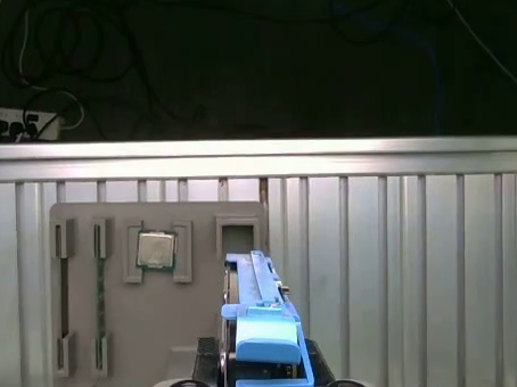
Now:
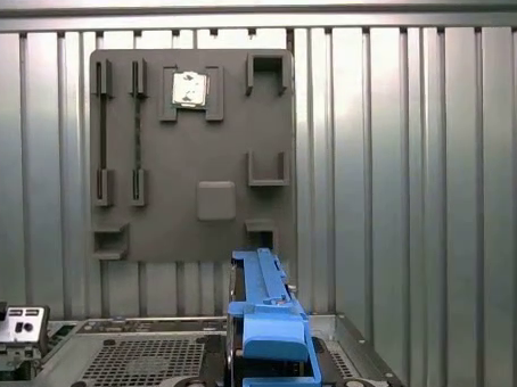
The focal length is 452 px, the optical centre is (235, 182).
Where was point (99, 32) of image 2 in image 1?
[60, 182]
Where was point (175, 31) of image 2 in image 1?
[142, 181]
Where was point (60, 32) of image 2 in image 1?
[19, 182]
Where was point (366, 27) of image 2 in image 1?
[343, 176]
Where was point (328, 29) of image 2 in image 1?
[304, 177]
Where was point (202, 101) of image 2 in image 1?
[169, 263]
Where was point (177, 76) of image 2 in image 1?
[142, 236]
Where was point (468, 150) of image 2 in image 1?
[450, 302]
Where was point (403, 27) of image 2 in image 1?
[383, 175]
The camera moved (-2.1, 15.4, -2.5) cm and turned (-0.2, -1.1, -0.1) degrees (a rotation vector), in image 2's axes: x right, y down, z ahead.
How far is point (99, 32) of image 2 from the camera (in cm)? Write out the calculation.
In image 1: (60, 182)
Lens distortion: small
With the camera's turn undone = (60, 182) rotated by (0.2, 1.1, 0.1) degrees = (70, 180)
Shift in y = 180 - 32 = 148 px
Pixels from centre = 180 - 182 = -2 px
Depth = (focal length * move down - pixels from centre * move ahead) / shift = (452 * 15.4 - (-2) * (-2.5)) / 148 = (6960.8 - 5) / 148 = 6955.8 / 148 = 47.0 cm
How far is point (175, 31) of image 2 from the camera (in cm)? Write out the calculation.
In image 1: (142, 181)
Lens distortion: small
With the camera's turn undone = (142, 181) rotated by (0.2, 1.1, 0.1) degrees = (151, 179)
Shift in y = 179 - 31 = 148 px
Pixels from centre = 179 - 182 = -3 px
Depth = (focal length * move down - pixels from centre * move ahead) / shift = (452 * 15.4 - (-3) * (-2.5)) / 148 = (6960.8 - 7.5) / 148 = 6953.3 / 148 = 47.0 cm
